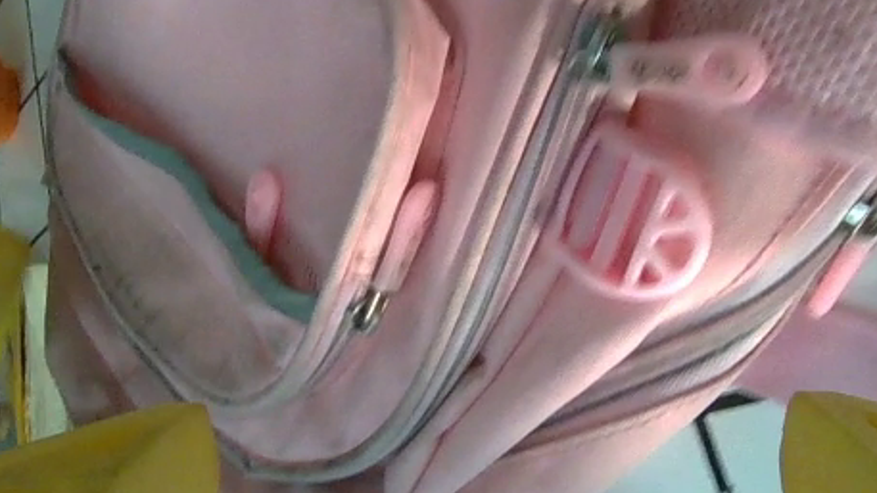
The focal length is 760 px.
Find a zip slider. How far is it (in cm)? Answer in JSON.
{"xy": [718, 70], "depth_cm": 14.7}
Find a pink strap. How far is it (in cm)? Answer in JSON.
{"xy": [858, 353], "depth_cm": 16.7}
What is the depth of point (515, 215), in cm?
17.6
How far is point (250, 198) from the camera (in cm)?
22.3
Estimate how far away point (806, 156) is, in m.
0.145
